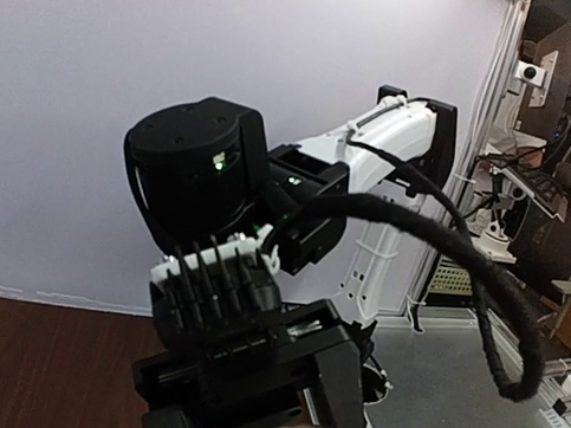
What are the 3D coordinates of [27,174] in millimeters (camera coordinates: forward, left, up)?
(586, 441, 75)

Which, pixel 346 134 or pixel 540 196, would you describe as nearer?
pixel 346 134

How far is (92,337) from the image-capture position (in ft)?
1.88

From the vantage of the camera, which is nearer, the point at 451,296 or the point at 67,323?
the point at 67,323

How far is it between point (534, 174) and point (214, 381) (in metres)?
0.79

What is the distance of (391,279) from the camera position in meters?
0.80

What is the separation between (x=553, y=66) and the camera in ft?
1.87

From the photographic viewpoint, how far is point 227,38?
0.57 m

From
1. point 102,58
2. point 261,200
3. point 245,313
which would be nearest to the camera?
point 245,313

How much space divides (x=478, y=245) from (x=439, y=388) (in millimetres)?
772

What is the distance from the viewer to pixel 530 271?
1.87m

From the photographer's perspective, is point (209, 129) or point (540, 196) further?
point (540, 196)

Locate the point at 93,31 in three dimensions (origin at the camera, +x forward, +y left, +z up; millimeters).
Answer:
(527, 297, 285)

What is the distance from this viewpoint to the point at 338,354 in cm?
16.0

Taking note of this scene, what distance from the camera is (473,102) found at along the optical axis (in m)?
0.67

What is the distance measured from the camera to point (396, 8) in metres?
0.59

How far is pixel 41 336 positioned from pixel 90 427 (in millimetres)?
201

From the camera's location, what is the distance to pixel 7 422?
1.242 feet

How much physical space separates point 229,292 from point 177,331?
1.9cm

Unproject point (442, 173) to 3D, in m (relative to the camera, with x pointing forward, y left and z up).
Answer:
(0.438, -0.182, 0.050)

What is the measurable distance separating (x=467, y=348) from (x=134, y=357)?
2.172 feet

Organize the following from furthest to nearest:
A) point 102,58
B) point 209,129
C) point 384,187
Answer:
1. point 102,58
2. point 384,187
3. point 209,129

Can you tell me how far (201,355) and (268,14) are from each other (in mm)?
553
